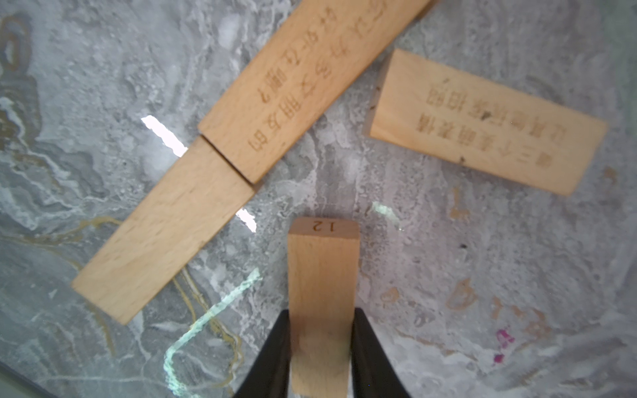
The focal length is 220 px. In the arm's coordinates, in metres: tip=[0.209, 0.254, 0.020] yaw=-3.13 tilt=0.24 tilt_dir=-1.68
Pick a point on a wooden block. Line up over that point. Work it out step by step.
Wooden block: pixel (441, 112)
Spot straight below the gripper: (319, 322)
Offset right in the image ≈ 0.037 m
Offset up in the image ≈ 0.080 m
Image right, in the arm's axes = (cos(yaw), sin(yaw)) = (cos(-3.13), sin(-3.13)) = (-1.000, -0.012)
Image up, in the arm's axes = (-sin(yaw), cos(yaw)) = (0.012, -1.000)
Move = offset right × image right + offset up × image up = 0.037 × (-1.000, -0.012) + 0.080 × (0.012, -1.000) = (-0.036, -0.080) m
Target = tip + move = (0.209, 0.254) + (-0.036, -0.080) = (0.173, 0.174) m
Distance to move = √((-0.036)² + (-0.080)²) = 0.088 m
Lined up before the move (within 0.02 m)? 0.088 ≥ 0.02, so no
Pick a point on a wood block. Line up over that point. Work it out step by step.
Wood block: pixel (200, 194)
Spot straight below the gripper: (319, 322)
Offset right in the image ≈ -0.040 m
Offset up in the image ≈ 0.054 m
Image right, in the arm's axes = (cos(yaw), sin(yaw)) = (cos(-3.13), sin(-3.13)) = (-1.000, -0.012)
Image up, in the arm's axes = (-sin(yaw), cos(yaw)) = (0.012, -1.000)
Move = offset right × image right + offset up × image up = -0.040 × (-1.000, -0.012) + 0.054 × (0.012, -1.000) = (0.041, -0.054) m
Target = tip + move = (0.209, 0.254) + (0.041, -0.054) = (0.250, 0.200) m
Distance to move = √(0.041² + (-0.054)²) = 0.068 m
Lined up before the move (within 0.02 m)? 0.068 ≥ 0.02, so no
